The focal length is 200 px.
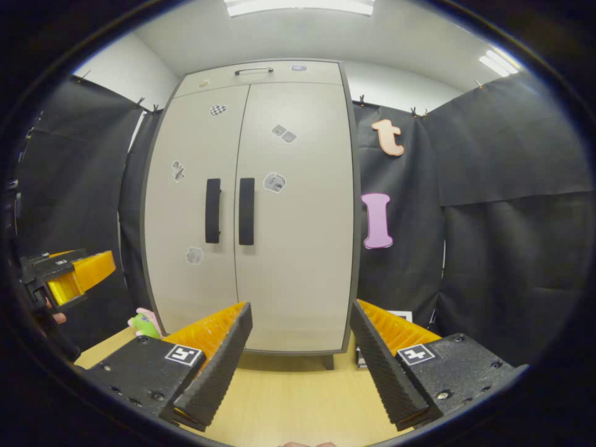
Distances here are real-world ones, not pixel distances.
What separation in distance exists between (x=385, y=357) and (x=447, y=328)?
130.4cm

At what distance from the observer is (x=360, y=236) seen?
40.4cm

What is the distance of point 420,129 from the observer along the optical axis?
0.943 m

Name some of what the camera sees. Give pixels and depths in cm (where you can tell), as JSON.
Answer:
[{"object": "beige double-door shoe cabinet", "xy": [297, 248], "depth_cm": 40.7}, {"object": "wooden table", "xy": [297, 397]}]

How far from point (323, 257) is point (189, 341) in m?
0.349

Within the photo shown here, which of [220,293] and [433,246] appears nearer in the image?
[220,293]

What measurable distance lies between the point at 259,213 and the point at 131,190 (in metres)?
0.952

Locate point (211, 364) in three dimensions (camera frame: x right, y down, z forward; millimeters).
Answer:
(-40, 73, 62)

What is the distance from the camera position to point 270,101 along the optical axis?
40.3 centimetres

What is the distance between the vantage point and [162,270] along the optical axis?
1.317 ft

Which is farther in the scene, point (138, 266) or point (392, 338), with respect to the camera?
point (138, 266)

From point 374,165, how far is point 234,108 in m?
0.783

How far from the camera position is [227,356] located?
0.080 meters

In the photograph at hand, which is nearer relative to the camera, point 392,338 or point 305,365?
point 392,338

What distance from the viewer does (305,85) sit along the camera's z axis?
40.7cm

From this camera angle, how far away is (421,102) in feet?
3.092

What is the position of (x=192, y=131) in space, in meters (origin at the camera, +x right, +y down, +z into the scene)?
(-0.263, -0.263, 0.397)

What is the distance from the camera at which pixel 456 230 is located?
32.49 inches
